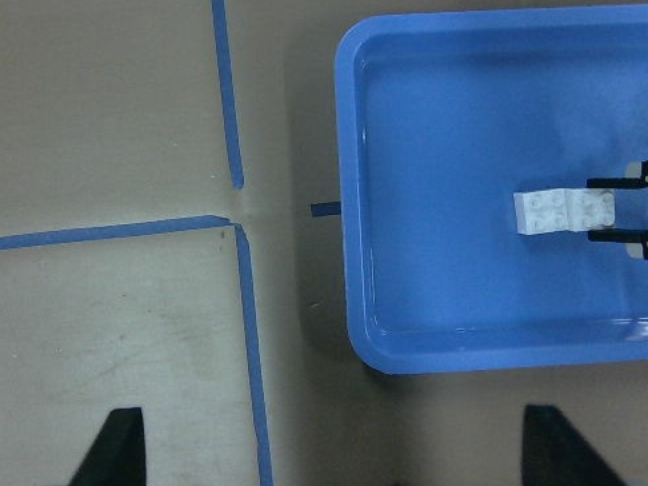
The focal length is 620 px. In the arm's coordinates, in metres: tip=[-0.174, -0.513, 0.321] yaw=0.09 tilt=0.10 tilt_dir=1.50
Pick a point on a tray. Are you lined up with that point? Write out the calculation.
Tray: at (464, 108)
Going straight down, the gripper lands at: (298, 261)
Gap right in the picture ≈ 0.132 m
Gap up in the picture ≈ 0.120 m
Picture right, in the arm's axes = (cos(yaw), sin(yaw)) = (cos(0.09), sin(0.09)) = (0.996, 0.090)
Picture up, in the arm's axes = (-sin(yaw), cos(yaw)) = (-0.090, 0.996)
Move = gap right · picture right + gap up · picture up = 0.132 · (0.996, 0.090) + 0.120 · (-0.090, 0.996) = (0.121, 0.131) m
New position = tip + move = (-0.174, -0.513) + (0.121, 0.131) = (-0.053, -0.382) m
Distance to move = √(0.121² + 0.131²) = 0.178 m
Lined up (within 0.02 m)? 0.178 ≥ 0.02, so no
